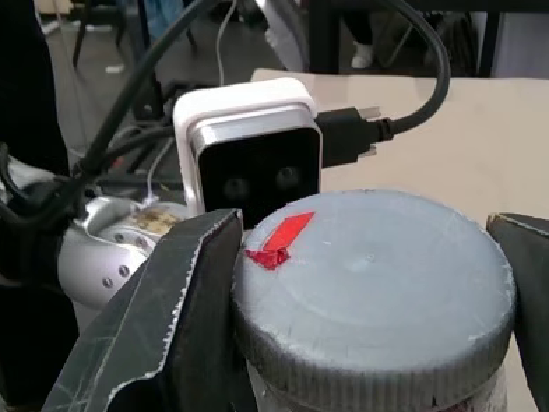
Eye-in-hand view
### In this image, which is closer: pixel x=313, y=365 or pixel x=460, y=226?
pixel x=313, y=365

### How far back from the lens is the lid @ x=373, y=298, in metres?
0.085

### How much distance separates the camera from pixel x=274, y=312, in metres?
0.084

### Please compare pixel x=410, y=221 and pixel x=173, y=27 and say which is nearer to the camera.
pixel x=410, y=221

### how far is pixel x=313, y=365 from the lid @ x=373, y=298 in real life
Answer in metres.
0.015

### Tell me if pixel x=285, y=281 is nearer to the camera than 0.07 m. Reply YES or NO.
NO

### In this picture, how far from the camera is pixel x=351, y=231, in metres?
0.099

